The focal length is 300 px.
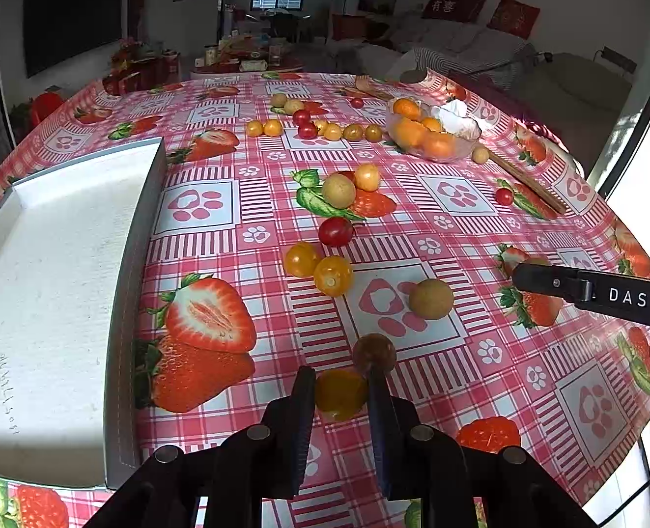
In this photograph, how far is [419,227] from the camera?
9.38 inches

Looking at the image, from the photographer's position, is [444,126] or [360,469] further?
[444,126]

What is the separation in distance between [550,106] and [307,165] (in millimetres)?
1505

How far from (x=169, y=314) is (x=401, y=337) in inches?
5.36

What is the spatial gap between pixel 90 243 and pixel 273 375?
0.182 metres

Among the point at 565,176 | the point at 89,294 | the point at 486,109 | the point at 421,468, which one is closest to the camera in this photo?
the point at 421,468

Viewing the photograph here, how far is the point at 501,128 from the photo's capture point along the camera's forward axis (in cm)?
44.8

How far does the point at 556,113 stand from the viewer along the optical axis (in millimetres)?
984

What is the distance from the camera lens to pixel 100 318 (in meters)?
0.146

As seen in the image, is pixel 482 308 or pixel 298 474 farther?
pixel 482 308

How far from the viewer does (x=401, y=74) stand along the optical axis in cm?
129.9

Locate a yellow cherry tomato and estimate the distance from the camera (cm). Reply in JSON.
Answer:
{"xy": [339, 395], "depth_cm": 10.4}

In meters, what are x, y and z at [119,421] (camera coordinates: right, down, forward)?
(-0.094, 0.067, 0.099)

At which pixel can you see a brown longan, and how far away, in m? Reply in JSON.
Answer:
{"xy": [374, 353], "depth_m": 0.138}

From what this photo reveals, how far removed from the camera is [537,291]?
156mm

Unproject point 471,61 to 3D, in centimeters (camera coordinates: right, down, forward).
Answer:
(95.9, -142.6, 155.4)

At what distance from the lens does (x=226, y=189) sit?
248mm

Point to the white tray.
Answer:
(43,305)

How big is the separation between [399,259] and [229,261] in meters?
0.117

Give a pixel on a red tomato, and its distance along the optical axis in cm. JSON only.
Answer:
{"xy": [336, 232], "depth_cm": 19.9}

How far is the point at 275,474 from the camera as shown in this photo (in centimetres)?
6.3
